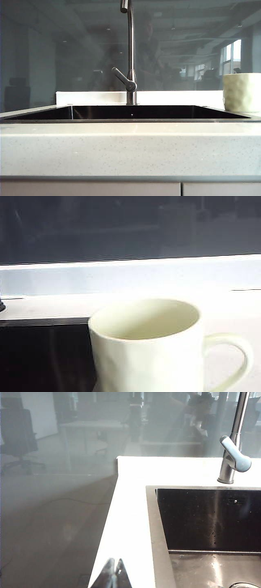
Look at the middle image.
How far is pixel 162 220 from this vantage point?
23.73 inches

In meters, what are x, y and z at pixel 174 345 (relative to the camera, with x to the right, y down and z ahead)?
(0.030, 0.035, 0.248)

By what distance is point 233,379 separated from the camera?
0.273m

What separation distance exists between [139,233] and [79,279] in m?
0.127

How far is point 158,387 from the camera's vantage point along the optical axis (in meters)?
0.257

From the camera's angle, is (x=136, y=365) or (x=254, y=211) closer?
(x=136, y=365)

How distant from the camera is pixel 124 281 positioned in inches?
24.49

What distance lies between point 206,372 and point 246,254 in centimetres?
29.5

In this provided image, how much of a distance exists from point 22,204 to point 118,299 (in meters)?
0.219

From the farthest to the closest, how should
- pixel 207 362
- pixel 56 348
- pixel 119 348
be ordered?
pixel 56 348, pixel 207 362, pixel 119 348

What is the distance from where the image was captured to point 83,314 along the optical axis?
0.555 metres

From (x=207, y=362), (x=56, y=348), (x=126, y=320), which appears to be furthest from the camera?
(x=56, y=348)

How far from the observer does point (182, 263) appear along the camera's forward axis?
59.7 cm

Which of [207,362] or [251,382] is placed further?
[207,362]

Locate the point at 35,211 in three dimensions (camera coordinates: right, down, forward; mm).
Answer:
(-155, -135, 628)

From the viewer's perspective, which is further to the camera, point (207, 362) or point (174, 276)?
point (174, 276)

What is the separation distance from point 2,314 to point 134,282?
210 mm

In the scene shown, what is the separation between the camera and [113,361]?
25.9cm

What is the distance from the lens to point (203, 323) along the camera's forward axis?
270mm

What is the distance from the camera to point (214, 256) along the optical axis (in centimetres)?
60.4

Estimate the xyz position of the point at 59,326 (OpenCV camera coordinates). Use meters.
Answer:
(-0.096, 0.044, 0.512)

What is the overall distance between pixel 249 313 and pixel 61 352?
0.876 ft

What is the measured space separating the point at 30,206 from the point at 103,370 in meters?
0.429
